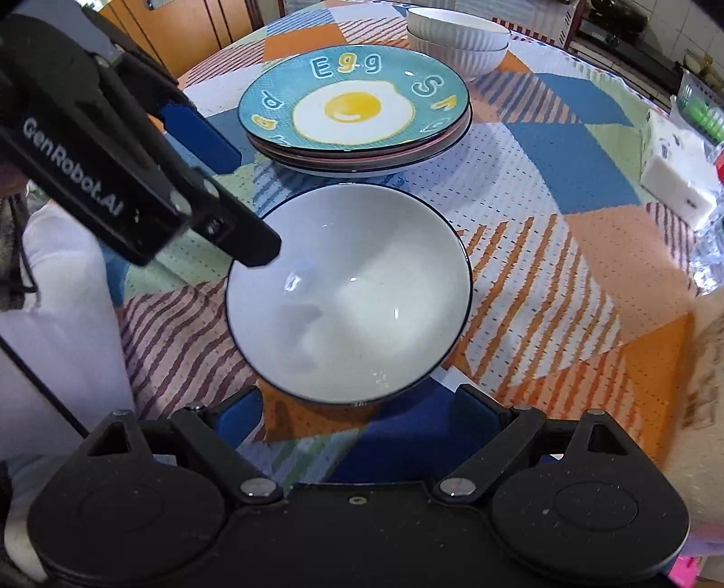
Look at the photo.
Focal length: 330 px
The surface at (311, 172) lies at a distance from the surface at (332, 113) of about eleven centimetres.
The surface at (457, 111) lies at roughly twenty-four centimetres from the camera.
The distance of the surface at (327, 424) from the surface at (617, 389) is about twenty-one centimetres.
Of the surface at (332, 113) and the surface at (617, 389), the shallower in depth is the surface at (617, 389).
